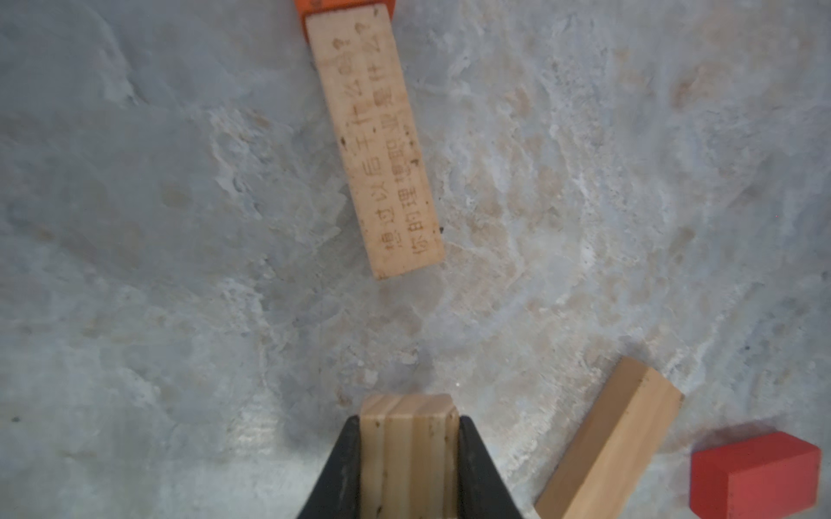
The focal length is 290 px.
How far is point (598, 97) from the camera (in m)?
0.119
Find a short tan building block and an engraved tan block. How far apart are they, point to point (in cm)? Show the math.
Short tan building block: at (407, 453), depth ≈ 8.4 cm
Engraved tan block: at (380, 139), depth ≈ 8.9 cm
Difference in the image plane ≈ 8.7 cm
Depth difference = 8.9 - 8.4 = 0.5 cm
Distance = √(difference in the image plane² + depth difference²) = √(8.7² + 0.5²) = 8.7 cm
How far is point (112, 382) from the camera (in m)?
0.092
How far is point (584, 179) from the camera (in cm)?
12.1
